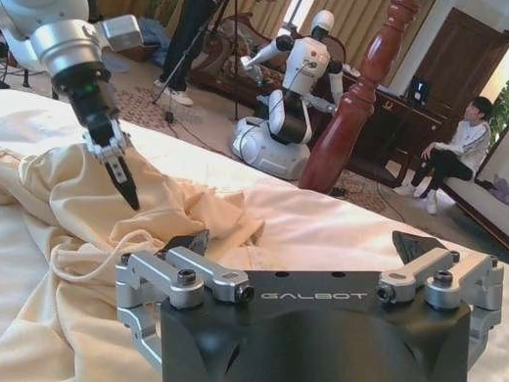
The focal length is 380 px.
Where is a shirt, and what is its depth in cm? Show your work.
Pixel: (470, 141)
Edge pixels: (457, 155), (481, 122)
Size in the image = √((481 - 457)² + (155 - 122)²) = 41 px
Physical size ≈ 40.4 cm
Depth = focal length · physical size / size in the image = 380 · 40.4 / 41 = 374.4 cm
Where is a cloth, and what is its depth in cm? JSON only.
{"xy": [81, 222], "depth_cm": 40.3}
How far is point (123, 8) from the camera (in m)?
4.54
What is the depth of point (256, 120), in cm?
277.9
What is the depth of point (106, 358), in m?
0.30
